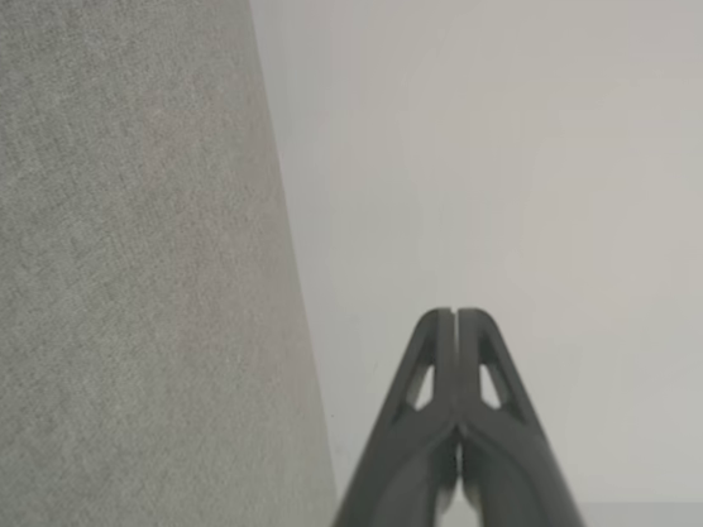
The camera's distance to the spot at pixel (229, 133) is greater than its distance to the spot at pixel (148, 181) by 8.0 centimeters.
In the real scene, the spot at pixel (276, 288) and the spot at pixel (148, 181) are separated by 16.7 centimeters, point to point.
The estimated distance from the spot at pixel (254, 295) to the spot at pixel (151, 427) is 11.6 centimeters.
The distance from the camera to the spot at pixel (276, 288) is 41.6 centimeters.
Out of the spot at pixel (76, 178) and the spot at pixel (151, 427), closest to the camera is the spot at pixel (76, 178).
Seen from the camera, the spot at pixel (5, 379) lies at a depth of 19.4 centimeters.
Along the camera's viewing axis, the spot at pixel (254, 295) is 36.9 centimeters out.
